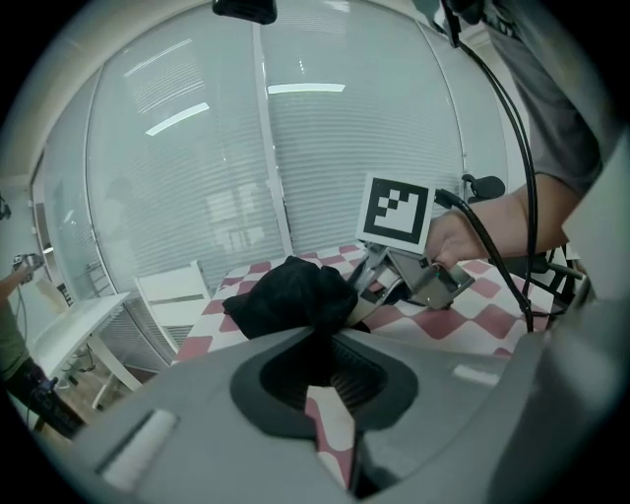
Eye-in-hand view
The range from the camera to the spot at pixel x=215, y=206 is 0.47 m.
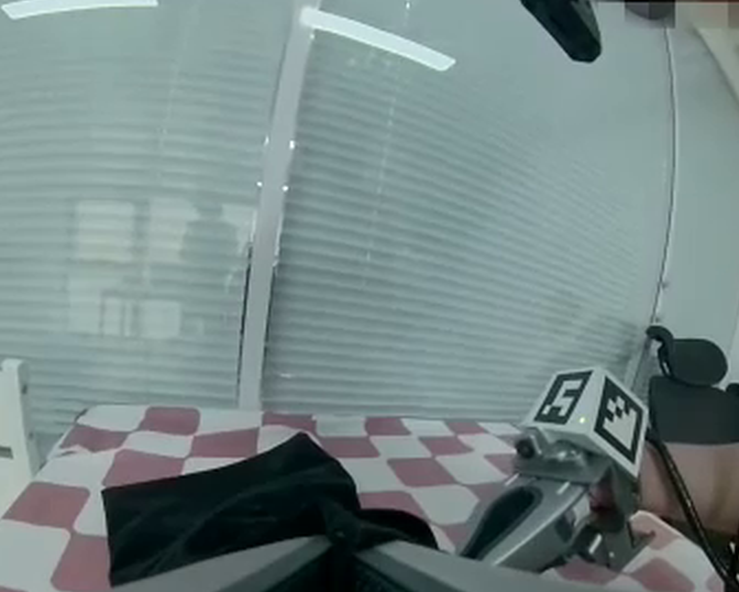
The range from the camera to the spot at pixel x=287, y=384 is 0.51 m.
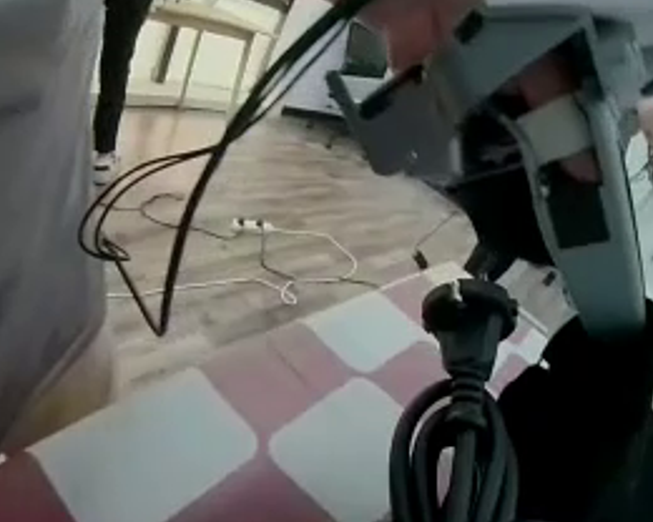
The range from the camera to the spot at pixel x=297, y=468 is 0.18 m.
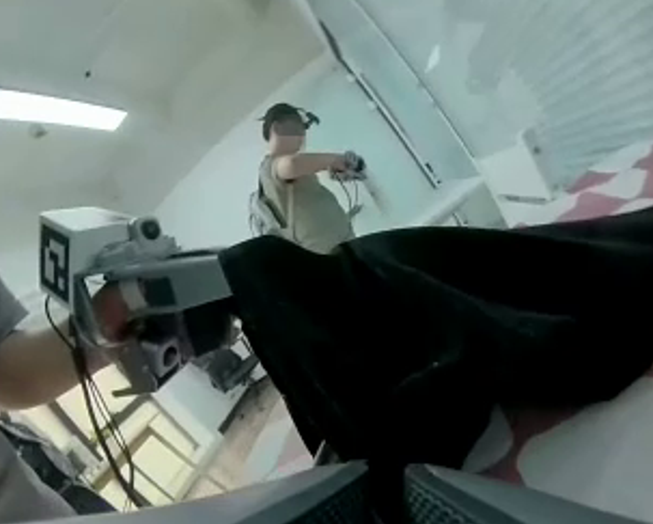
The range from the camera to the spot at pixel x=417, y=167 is 2.91 m.
